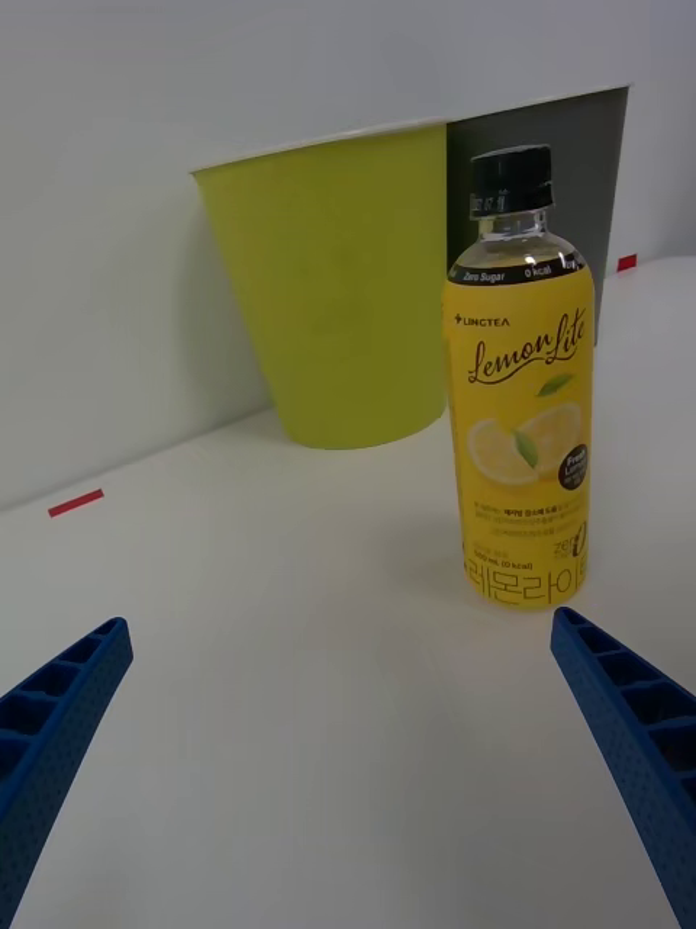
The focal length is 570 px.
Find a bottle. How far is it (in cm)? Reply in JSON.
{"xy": [518, 324], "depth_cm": 21.8}
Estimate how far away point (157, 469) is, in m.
0.53
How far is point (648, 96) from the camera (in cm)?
72.1
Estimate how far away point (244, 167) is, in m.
0.38
